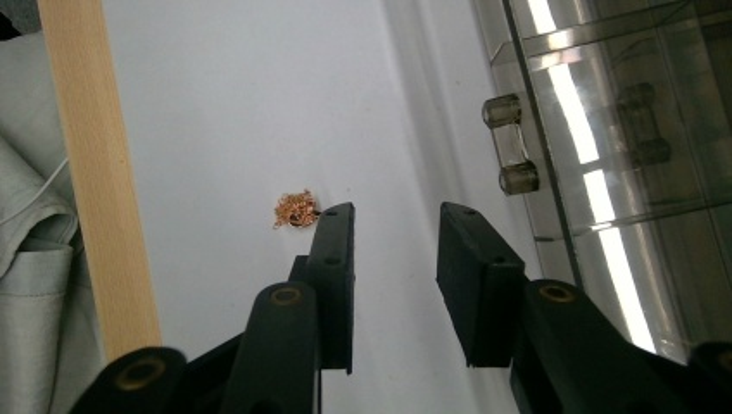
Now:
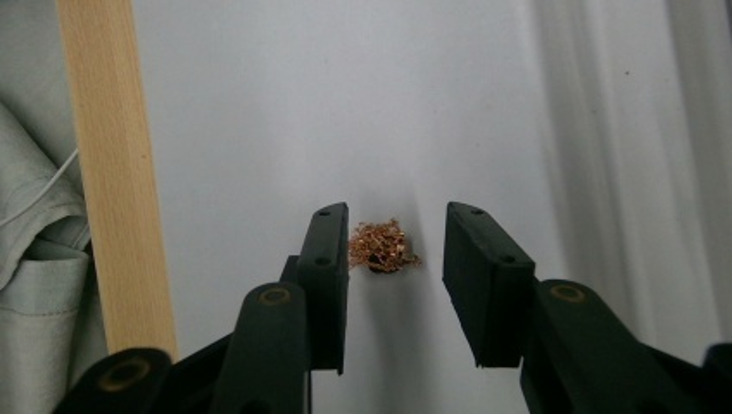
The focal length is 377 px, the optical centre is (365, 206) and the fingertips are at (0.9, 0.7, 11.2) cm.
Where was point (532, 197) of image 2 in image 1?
[402, 169]
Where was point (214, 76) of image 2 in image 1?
[174, 98]
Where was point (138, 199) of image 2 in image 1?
[117, 194]
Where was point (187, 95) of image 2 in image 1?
[154, 113]
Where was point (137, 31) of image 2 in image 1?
[115, 68]
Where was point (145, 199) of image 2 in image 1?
[123, 193]
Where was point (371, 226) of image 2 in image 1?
[291, 196]
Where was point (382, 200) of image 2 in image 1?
[298, 178]
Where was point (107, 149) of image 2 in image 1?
[92, 157]
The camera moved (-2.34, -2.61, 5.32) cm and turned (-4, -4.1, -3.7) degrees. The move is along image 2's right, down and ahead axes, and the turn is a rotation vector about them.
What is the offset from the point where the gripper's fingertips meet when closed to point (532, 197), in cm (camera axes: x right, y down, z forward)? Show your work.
In image 1: (402, 169)
Lens distortion: small
Corrected for the turn = (402, 169) rotated by (4, 4.1, 3.7) degrees = (433, 145)
Shift in x = 433 - 532 = -99 px
Pixels from centre = 433 - 365 = 68 px
Depth = (focal length * move right - pixels from centre * move ahead) / shift = (377 * (-2.34) - 68 * 5.32) / (-99) = (-882.18 - 361.76) / (-99) = -1243.94 / (-99) = 12.6 cm
Right of the camera = (x - centre x) * depth / focal length = (532 - 365) * 12.6 / 377 = 5.6 cm
Down from the camera = (y - centre y) * depth / focal length = (197 - 206) * 12.6 / 377 = -0.3 cm
From the fingertips = (right, down, depth) - fingertips = (5.6, -0.3, 12.6) - (0.9, 0.7, 11.2) = (4.7, -1.0, 1.4) cm
Would closing now pinch that exact spot? maybe
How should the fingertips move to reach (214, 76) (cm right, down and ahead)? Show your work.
In image 1: (174, 98)
Lens distortion: small, but the point shifts too little to triangulate reliably
Depth ~ 13.1 cm
Right of the camera = (x - centre x) * depth / focal length = (214 - 365) * 13.1 / 377 = -5.2 cm
Down from the camera = (y - centre y) * depth / focal length = (76 - 206) * 13.1 / 377 = -4.5 cm
From the fingertips = (right, down, depth) - fingertips = (-5.2, -4.5, 13.1) - (0.9, 0.7, 11.2) = (-6.1, -5.2, 1.9) cm
Would closing now pinch that exact spot? no
